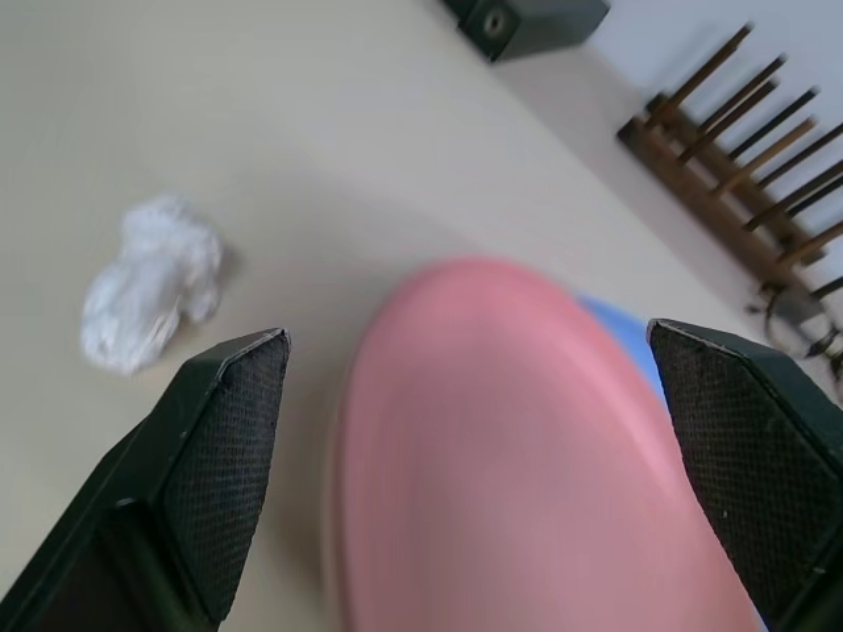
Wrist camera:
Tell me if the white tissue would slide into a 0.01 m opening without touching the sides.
no

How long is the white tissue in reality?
0.053 m

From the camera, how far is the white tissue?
0.156 m

